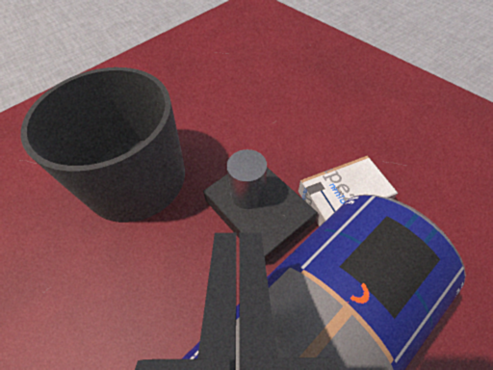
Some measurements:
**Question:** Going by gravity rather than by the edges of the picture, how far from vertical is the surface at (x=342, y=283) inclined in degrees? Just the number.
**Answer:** 81

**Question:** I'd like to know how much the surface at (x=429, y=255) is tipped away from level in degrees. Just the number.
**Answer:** 21

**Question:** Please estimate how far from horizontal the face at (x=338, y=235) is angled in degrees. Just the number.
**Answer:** 38

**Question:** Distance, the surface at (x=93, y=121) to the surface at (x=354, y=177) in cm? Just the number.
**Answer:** 18.6

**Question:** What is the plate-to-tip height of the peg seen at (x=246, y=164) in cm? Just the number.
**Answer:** 3.2

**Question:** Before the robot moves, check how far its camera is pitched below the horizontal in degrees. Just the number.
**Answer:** 56

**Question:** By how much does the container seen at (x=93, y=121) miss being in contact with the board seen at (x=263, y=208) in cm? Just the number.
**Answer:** 2.0

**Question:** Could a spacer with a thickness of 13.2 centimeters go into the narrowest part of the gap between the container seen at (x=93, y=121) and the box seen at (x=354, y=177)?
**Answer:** no

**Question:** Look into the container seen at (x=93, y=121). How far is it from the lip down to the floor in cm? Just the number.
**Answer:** 6.2

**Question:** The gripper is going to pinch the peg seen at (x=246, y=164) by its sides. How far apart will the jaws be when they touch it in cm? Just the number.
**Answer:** 2.3

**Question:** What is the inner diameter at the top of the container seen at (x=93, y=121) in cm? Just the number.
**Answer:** 7.6

